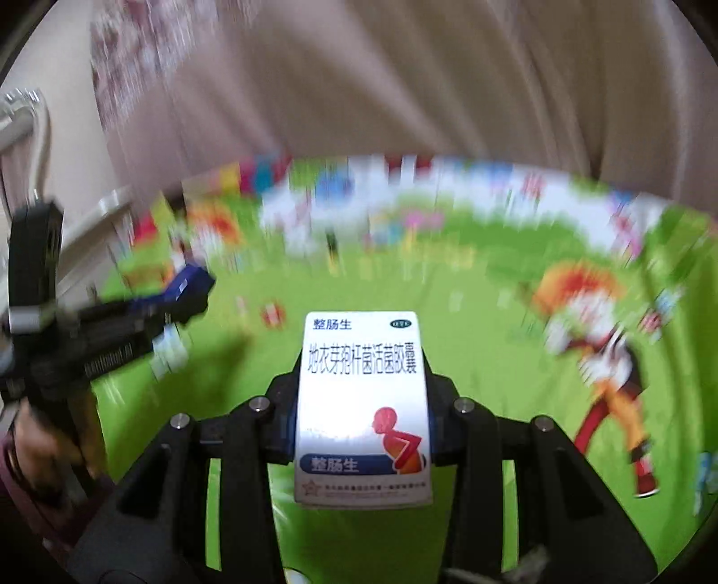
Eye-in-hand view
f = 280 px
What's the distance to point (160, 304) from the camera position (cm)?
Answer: 14.6cm
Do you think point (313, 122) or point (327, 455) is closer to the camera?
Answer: Point (327, 455)
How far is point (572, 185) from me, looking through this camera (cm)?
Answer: 34.5cm
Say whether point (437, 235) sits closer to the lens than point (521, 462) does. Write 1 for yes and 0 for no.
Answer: 0
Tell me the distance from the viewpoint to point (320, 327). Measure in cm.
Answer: 10.3cm
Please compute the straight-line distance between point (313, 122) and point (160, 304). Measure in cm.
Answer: 48.7cm
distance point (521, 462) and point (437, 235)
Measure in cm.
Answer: 34.5cm
